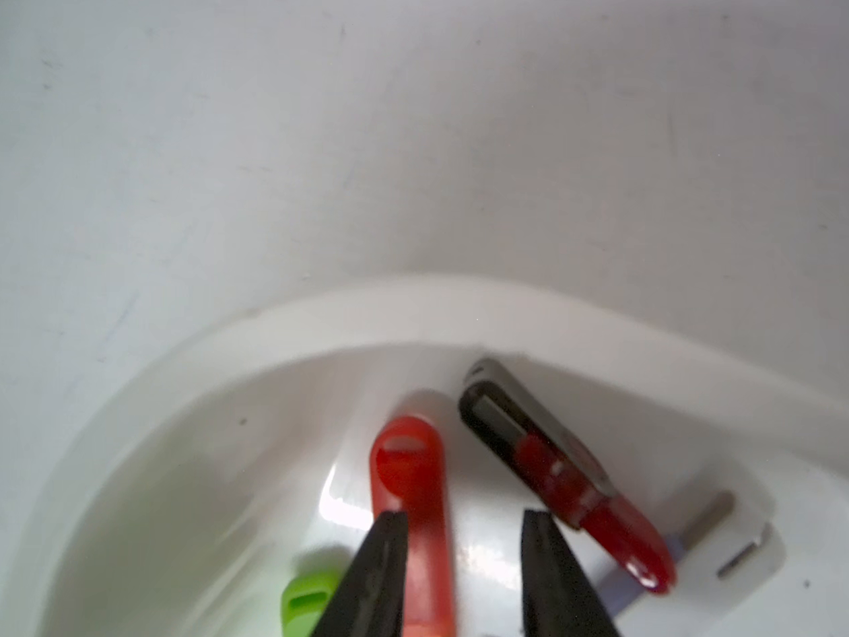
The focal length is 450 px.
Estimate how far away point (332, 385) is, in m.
0.11
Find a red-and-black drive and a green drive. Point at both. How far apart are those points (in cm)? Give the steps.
Red-and-black drive: at (559, 472), depth ~ 9.7 cm
Green drive: at (305, 604), depth ~ 11.1 cm
Offset across the image ~ 6.9 cm
Depth offset = 11.1 - 9.7 = 1.4 cm
Distance = sqrt(offset across the image**2 + depth offset**2) = sqrt(6.9**2 + 1.4**2) = 7.0 cm
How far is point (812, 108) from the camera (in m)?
0.09
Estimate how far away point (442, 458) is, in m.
0.11
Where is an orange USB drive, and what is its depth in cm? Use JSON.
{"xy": [411, 479], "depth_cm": 10.4}
